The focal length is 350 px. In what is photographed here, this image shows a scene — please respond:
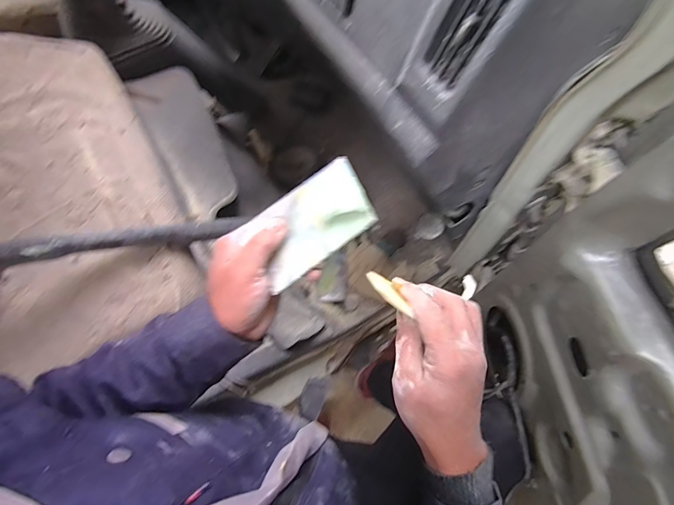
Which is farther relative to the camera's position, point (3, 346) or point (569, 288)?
point (3, 346)

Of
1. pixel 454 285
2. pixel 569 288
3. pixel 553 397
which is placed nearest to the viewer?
pixel 569 288

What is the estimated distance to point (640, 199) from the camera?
1.052 feet

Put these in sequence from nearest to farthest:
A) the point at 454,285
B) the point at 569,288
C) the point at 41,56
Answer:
1. the point at 569,288
2. the point at 41,56
3. the point at 454,285

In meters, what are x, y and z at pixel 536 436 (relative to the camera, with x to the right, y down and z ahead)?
(0.296, 0.272, 0.515)

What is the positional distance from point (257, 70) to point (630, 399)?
1178 millimetres

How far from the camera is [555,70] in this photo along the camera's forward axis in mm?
343

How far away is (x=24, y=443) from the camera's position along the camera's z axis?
0.245 meters

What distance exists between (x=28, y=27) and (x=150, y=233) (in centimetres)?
68.2

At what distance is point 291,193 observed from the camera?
1.184ft

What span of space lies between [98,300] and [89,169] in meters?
0.214

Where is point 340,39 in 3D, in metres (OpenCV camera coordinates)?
(0.005, -0.273, 0.436)

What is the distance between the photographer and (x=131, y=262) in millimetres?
483

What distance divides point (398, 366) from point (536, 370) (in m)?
0.295

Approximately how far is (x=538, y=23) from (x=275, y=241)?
0.290 metres

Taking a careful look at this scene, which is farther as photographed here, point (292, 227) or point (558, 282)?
point (558, 282)

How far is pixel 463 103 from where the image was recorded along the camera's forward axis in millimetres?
316

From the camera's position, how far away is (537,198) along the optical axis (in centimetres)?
54.6

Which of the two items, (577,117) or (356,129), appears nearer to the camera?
(577,117)

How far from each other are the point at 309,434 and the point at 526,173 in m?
0.445

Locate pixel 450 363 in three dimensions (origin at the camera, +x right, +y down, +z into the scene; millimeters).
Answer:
(97, 94, 295)

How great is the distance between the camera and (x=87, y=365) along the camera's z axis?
0.367 meters

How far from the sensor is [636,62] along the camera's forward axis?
29.7 cm
